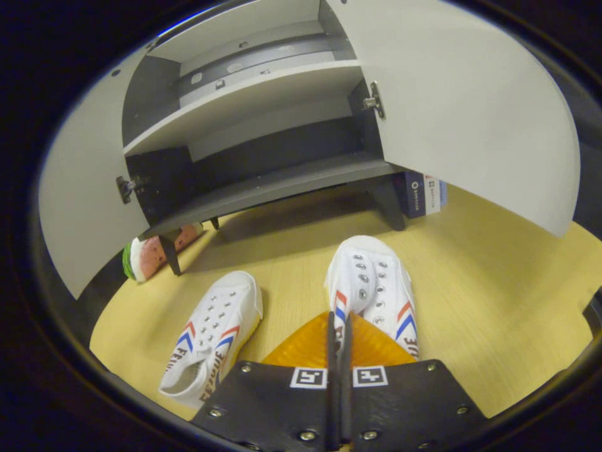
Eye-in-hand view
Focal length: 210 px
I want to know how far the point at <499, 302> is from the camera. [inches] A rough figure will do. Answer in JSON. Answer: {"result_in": 5}
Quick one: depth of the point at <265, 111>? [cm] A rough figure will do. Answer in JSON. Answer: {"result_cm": 41}
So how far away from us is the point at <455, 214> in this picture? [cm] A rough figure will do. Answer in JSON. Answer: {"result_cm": 29}
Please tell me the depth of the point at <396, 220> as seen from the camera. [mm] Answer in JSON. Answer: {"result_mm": 301}
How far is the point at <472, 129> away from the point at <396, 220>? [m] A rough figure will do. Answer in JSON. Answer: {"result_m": 0.23}
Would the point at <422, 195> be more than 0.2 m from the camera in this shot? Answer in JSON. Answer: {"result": true}
